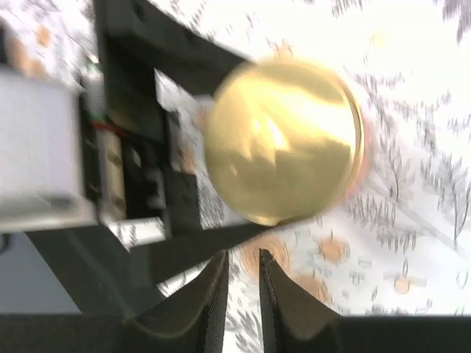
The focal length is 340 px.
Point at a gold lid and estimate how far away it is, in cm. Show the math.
Pixel: (283, 132)
Edge pixels: (270, 60), (297, 220)
Span in the image = √((297 − 270)² + (220 − 60)²) = 162 px
Real span ≈ 7.9 cm
Depth = focal length × real span / span in the image = 340 × 7.9 / 162 = 16.6 cm
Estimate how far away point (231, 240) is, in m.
0.187
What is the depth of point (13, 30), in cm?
37.4
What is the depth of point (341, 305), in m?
0.236
